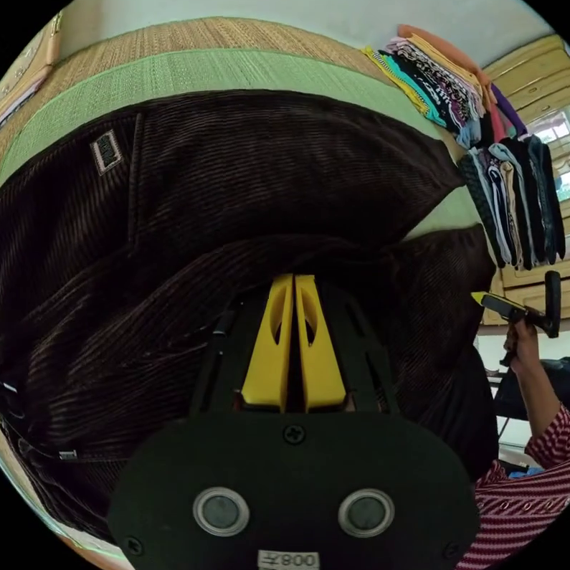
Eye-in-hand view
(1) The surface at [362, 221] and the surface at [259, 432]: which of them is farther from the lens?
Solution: The surface at [362, 221]
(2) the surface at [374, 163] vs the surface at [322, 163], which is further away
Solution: The surface at [374, 163]
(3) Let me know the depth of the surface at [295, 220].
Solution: 18.4 centimetres
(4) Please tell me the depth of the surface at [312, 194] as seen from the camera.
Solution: 19.5 centimetres
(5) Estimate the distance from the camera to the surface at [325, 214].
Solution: 19.8 centimetres
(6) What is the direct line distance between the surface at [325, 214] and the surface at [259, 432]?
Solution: 19.4 centimetres
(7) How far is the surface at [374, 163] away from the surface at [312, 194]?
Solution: 13.9 centimetres
